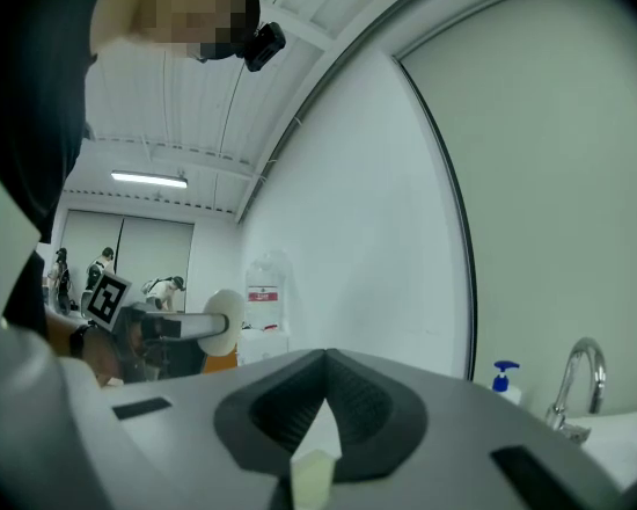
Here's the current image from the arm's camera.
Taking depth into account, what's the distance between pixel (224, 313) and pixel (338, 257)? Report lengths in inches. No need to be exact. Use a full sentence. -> Pixel (224, 313) and pixel (338, 257) are 24in apart.
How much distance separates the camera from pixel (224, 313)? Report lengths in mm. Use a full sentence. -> The depth of pixel (224, 313) is 209mm.
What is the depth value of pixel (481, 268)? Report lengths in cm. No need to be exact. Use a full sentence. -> In this image, the depth of pixel (481, 268) is roughly 42cm.
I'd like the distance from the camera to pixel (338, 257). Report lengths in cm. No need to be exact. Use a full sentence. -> Along the camera's viewing axis, pixel (338, 257) is 78cm out.
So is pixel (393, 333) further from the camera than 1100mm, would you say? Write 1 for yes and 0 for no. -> 0
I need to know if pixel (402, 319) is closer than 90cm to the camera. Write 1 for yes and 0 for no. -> 1
